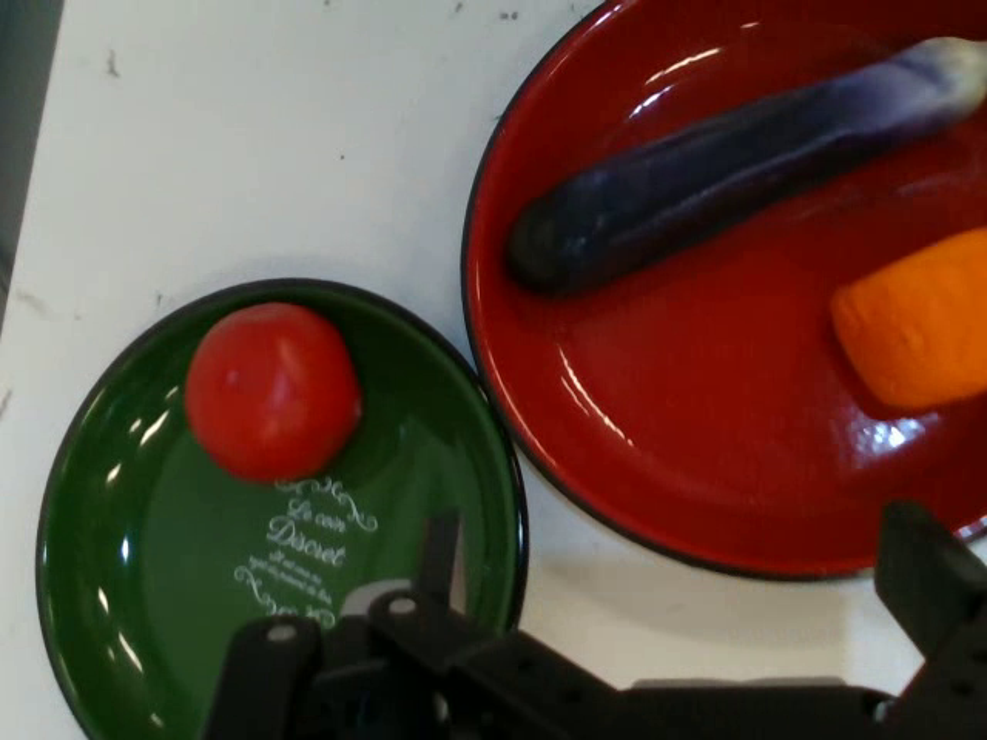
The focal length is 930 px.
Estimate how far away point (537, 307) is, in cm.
39.4
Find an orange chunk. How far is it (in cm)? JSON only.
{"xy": [919, 316], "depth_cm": 30.5}
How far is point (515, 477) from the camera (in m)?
0.365
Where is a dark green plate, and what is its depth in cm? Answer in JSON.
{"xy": [124, 540], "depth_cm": 42.8}
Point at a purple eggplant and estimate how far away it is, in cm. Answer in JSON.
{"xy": [725, 156], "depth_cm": 35.0}
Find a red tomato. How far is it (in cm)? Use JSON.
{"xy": [275, 389], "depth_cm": 36.6}
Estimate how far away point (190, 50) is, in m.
0.484
